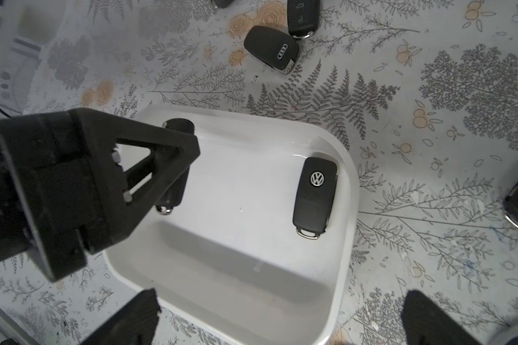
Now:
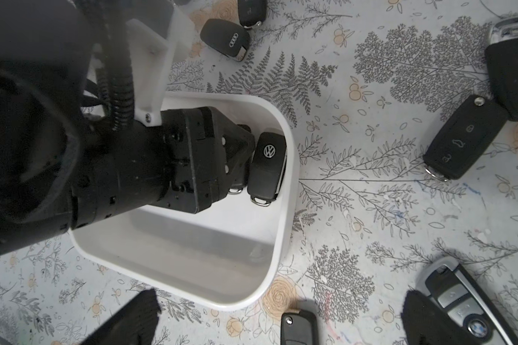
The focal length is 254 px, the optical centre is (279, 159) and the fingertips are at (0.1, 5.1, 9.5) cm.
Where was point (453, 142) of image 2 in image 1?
out of view
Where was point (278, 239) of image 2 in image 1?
[339, 285]
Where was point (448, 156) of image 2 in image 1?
out of view
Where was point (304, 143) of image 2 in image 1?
[356, 171]
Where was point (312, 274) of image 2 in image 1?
[361, 318]
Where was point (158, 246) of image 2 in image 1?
[190, 267]
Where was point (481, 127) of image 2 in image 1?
out of view
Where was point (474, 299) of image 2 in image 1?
out of view
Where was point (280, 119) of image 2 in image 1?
[335, 145]
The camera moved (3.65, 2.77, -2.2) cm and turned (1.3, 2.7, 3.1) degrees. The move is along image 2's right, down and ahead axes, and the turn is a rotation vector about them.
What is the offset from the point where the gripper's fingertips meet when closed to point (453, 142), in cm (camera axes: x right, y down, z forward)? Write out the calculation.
Match in image 1: out of view, so can't triangulate
Estimated depth ≈ 20.4 cm
Right of the camera = (x − centre x) × depth ÷ focal length = (453 − 279) × 20.4 ÷ 254 = 14.0 cm
Down from the camera = (y − centre y) × depth ÷ focal length = (142 − 159) × 20.4 ÷ 254 = -1.4 cm
Offset = (right, down, depth) − fingertips = (14.0, -1.4, 20.4) − (0.1, 5.1, 9.5) = (13.9, -6.5, 10.9) cm
Between the fingers? no
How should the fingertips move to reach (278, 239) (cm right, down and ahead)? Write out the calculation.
Match in image 1: (339, 285)
Lens distortion: small
Without the rotation = (339, 285) rotated by (-1.3, -2.7, -3.1) degrees = (334, 288)
Disparity in x = 334 − 278 = 56 px
Pixels from centre = 334 − 279 = 55 px
Depth = (focal length × move right − pixels from centre × move ahead) ÷ disparity = (254 × 3.65 − 55 × (-2.2)) ÷ 56 = (927.1 − (-121)) ÷ 56 = 1048.1 ÷ 56 = 18.7 cm
Right of the camera ≈ -0.1 cm
Down from the camera ≈ 5.5 cm
Offset = (right, down, depth) − fingertips = (-0.1, 5.5, 18.7) − (0.1, 5.1, 9.5) = (-0.2, 0.4, 9.2) cm
Between the fingers? no
